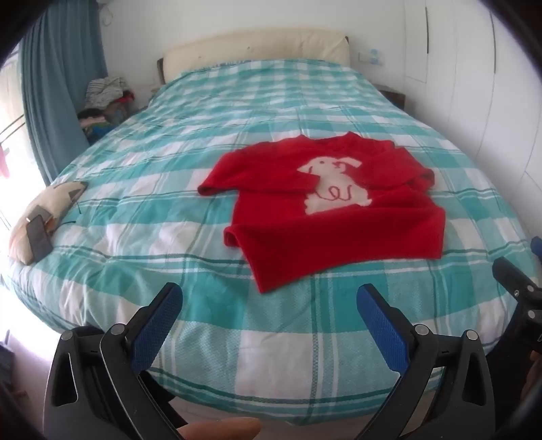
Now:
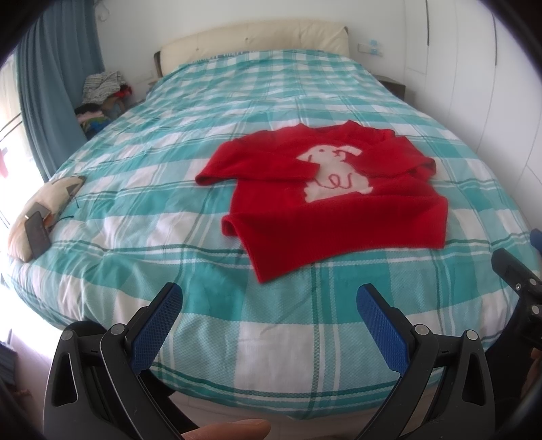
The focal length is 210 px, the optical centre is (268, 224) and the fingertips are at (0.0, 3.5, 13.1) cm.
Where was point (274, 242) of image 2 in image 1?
[274, 253]
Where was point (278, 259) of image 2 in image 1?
[279, 270]
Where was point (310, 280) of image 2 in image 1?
[309, 290]
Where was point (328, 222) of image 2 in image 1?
[327, 234]
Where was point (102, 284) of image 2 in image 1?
[104, 291]
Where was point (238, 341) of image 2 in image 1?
[239, 348]
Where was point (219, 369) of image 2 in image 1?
[219, 375]
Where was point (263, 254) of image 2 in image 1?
[264, 264]
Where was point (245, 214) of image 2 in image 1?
[246, 225]
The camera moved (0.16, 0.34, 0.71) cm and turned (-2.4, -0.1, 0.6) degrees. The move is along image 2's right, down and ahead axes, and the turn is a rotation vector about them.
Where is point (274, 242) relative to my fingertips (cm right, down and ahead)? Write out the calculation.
In image 1: (274, 253)
Lens distortion: small
Without the rotation = (274, 253) rotated by (2.4, 0.1, -0.6) degrees = (275, 244)
Shift in y = 244 - 242 = 2 px, too small to triangulate
Depth by eye ~ 24.8 cm
Right of the camera = (x - centre x) * depth / focal length = (274 - 268) * 24.8 / 210 = 0.7 cm
Down from the camera = (y - centre y) * depth / focal length = (242 - 224) * 24.8 / 210 = 2.1 cm
From the fingertips = (right, down, depth) - fingertips = (0.7, 2.1, 24.8) - (0.0, 3.5, 13.1) = (0.7, -1.4, 11.7) cm
Between the fingers? no
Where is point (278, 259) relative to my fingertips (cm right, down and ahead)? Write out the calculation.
In image 1: (279, 270)
Lens distortion: small
Without the rotation = (279, 270) rotated by (2.4, 0.1, -0.6) degrees = (280, 261)
Shift in x = 280 - 278 = 2 px, too small to triangulate
Depth by eye ~ 24.1 cm
Right of the camera = (x - centre x) * depth / focal length = (278 - 268) * 24.1 / 210 = 1.1 cm
Down from the camera = (y - centre y) * depth / focal length = (259 - 224) * 24.1 / 210 = 4.0 cm
From the fingertips = (right, down, depth) - fingertips = (1.1, 4.0, 24.1) - (0.0, 3.5, 13.1) = (1.1, 0.5, 11.0) cm
Between the fingers? no
